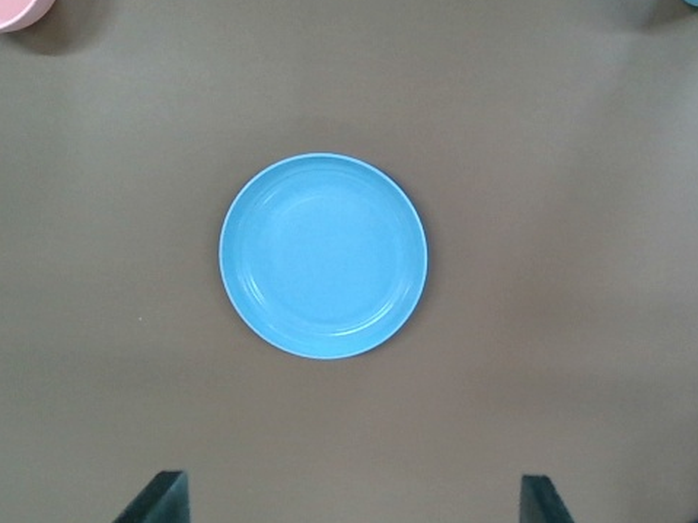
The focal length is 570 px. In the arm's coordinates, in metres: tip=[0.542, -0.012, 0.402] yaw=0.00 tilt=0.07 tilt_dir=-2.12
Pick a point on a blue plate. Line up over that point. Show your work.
Blue plate: at (324, 241)
Spot straight below the gripper: (397, 272)
Gap right in the picture ≈ -0.072 m
Gap up in the picture ≈ 0.031 m
Picture right, in the arm's axes = (cos(yaw), sin(yaw)) = (cos(0.00), sin(0.00)) = (1.000, 0.000)
Picture up, in the arm's axes = (-sin(yaw), cos(yaw)) = (0.000, 1.000)
Move = gap right × picture right + gap up × picture up = -0.072 × (1.000, 0.000) + 0.031 × (0.000, 1.000) = (-0.072, 0.031) m
New position = tip + move = (0.542, -0.012) + (-0.072, 0.031) = (0.470, 0.019) m
Length of the move = √((-0.072)² + 0.031²) = 0.078 m
Lined up before the move (within 0.02 m)? 0.078 ≥ 0.02, so no
